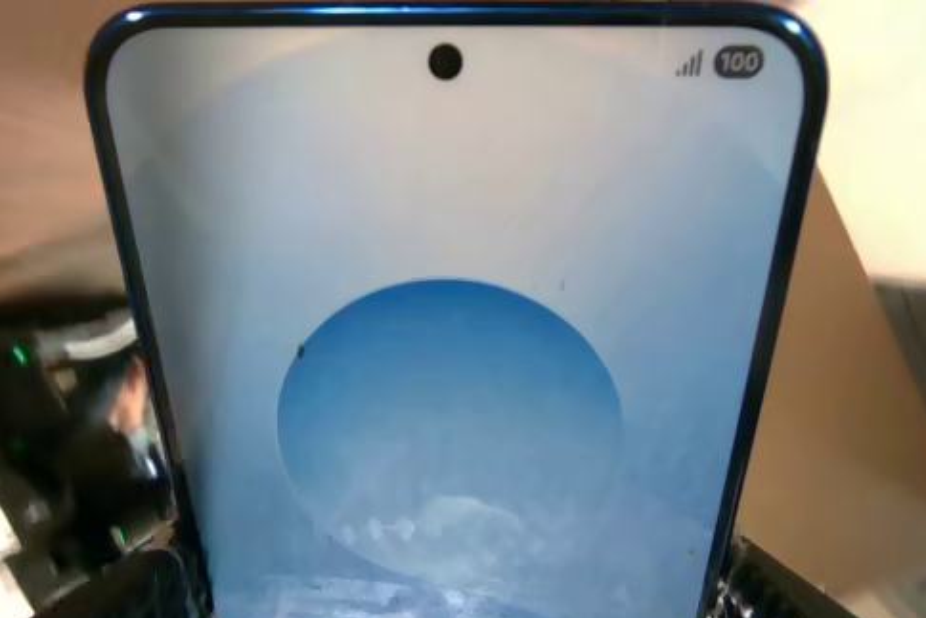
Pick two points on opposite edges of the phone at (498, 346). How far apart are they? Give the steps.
Real size ≈ 7.9 cm
Edge pixels: (146, 346), (771, 346)
Size in pixels = 771 − 146 = 625 px
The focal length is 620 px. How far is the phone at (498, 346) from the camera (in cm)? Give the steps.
Distance from the camera = focal length × real size / size in pixels = 620 × 7.9 / 625 = 7.8 cm
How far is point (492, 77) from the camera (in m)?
0.066
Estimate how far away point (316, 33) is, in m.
0.065
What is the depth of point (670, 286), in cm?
7.5
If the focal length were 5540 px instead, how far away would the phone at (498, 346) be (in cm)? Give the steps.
Distance from the camera = focal length × real size / size in pixels = 5540 × 7.9 / 625 = 70.0 cm
